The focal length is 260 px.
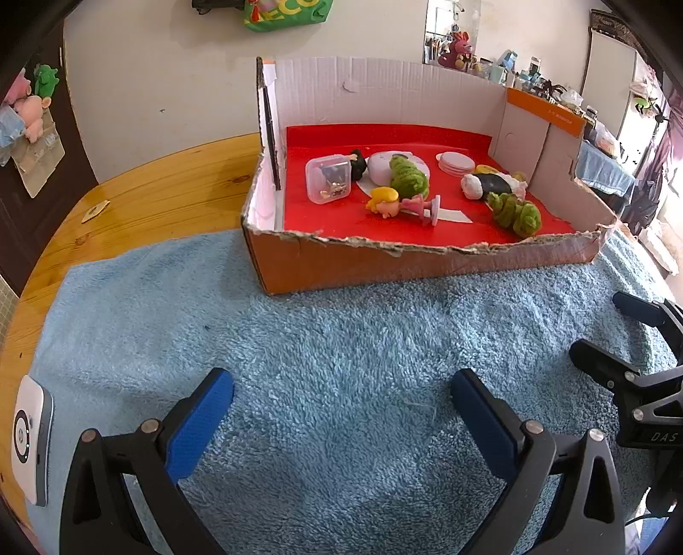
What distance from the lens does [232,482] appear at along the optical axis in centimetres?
8.0

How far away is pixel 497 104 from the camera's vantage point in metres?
0.215

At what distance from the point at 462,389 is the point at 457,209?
14.5cm

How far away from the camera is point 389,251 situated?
9.7cm

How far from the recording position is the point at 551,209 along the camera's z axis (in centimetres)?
19.9

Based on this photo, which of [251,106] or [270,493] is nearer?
[270,493]

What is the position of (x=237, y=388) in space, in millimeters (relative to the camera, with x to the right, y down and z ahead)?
(-47, 41, 105)

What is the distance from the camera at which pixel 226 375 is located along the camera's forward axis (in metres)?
0.101

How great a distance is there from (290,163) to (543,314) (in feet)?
0.812

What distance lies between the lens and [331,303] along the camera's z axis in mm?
133

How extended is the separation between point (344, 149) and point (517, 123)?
8.48 inches

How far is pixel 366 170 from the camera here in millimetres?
209

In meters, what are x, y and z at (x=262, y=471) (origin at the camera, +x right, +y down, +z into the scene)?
(-0.032, 0.070, 0.084)

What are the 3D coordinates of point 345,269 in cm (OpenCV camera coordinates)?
(0.2, -1.2, 11.2)

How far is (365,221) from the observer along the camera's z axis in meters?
0.168

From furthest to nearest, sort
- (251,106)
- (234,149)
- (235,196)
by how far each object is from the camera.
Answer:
(251,106) → (234,149) → (235,196)

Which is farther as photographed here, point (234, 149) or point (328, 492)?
point (234, 149)

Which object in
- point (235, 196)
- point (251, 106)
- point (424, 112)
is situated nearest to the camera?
point (235, 196)

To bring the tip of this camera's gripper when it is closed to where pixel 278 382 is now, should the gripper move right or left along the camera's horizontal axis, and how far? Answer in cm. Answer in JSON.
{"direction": "left", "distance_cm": 2.8}

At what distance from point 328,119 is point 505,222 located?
201 mm

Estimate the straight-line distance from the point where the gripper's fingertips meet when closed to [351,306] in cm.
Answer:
3.0

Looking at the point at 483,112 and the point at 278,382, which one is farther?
the point at 483,112

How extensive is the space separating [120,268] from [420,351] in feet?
0.709

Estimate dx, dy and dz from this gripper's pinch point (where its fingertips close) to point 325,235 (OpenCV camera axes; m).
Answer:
(-0.010, -0.072, 0.028)

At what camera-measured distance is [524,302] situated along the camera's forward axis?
0.133 m

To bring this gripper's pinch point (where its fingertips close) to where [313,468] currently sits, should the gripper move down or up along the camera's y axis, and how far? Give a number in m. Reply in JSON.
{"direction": "down", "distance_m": 0.033}
